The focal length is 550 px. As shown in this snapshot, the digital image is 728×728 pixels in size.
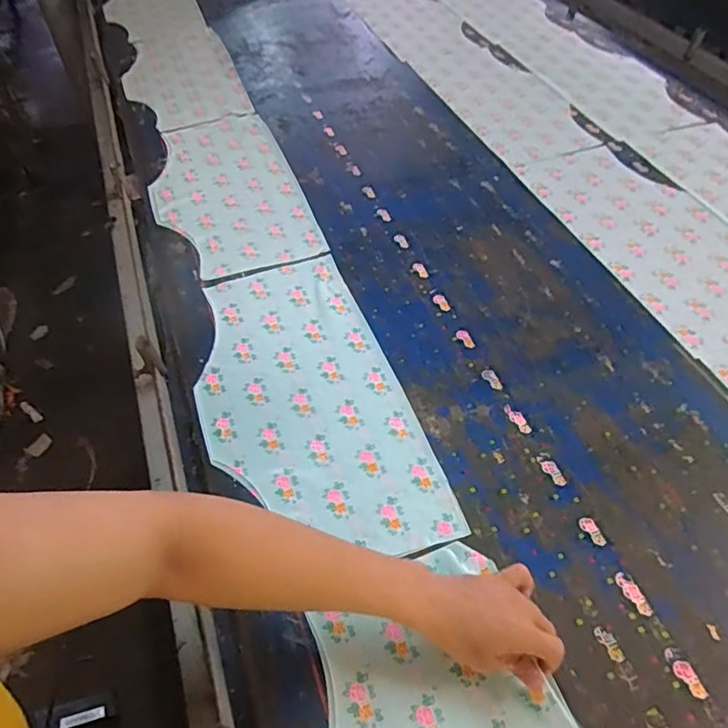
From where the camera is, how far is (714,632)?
1.687 feet

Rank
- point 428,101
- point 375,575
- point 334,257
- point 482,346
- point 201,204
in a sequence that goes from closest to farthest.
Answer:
1. point 375,575
2. point 482,346
3. point 334,257
4. point 201,204
5. point 428,101

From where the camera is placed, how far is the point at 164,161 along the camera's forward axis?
1115 millimetres

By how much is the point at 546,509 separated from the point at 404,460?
0.545 feet

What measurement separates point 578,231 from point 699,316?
241 mm

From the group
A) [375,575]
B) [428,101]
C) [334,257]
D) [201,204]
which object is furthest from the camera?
[428,101]

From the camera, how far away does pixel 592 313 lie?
81.1 centimetres

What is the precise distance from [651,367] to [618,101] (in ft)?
2.654

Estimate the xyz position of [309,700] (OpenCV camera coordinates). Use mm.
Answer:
(-51, 313, 484)

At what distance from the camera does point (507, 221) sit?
96.9cm

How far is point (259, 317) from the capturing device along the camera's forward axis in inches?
31.79

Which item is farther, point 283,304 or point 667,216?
point 667,216

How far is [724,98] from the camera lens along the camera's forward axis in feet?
4.230

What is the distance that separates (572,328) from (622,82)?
2.893 ft

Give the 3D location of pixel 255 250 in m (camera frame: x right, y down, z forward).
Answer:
(-0.178, -0.182, 0.913)

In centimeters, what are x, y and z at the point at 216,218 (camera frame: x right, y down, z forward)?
(-25.8, -24.9, 98.0)

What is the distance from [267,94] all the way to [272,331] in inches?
31.60

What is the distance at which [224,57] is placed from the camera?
1.417 metres

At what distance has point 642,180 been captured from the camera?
3.429 feet

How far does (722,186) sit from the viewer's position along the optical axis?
1042 mm

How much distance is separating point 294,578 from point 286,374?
35.8cm

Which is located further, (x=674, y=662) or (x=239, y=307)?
(x=239, y=307)

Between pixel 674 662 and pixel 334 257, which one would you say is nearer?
pixel 674 662
